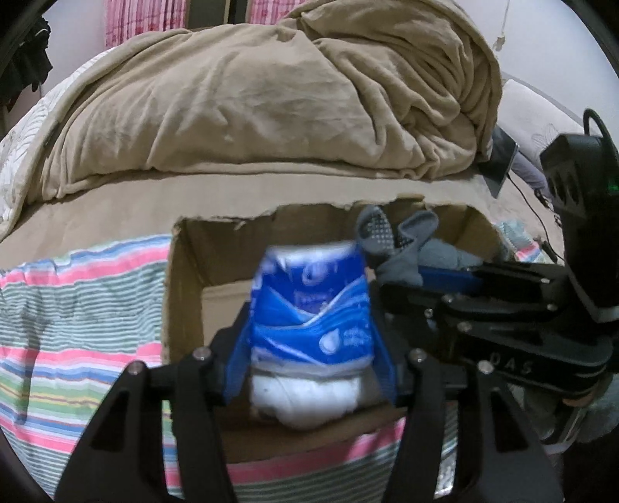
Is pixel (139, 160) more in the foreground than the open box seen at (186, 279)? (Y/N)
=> N
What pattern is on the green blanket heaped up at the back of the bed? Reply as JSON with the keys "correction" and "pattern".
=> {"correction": "The heaped blanket is beige or tan, not green.", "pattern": "plain"}
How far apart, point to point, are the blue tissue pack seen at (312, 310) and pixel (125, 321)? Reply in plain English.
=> The estimated distance from pixel (125, 321) to the blue tissue pack seen at (312, 310) is 15.7 centimetres.
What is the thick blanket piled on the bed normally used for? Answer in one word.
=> Warmth
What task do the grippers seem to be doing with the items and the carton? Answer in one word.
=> Packing
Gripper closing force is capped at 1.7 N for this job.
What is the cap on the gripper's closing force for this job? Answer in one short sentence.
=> The gripper's closing force is capped at 1.7 N.
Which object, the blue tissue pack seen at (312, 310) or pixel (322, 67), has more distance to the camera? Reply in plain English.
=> Comparing how far the blue tissue pack seen at (312, 310) and pixel (322, 67) are from the camera, the farther is pixel (322, 67).
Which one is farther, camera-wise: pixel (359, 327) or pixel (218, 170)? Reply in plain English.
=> Of pixel (359, 327) and pixel (218, 170), the more distant from the viewpoint is pixel (218, 170).
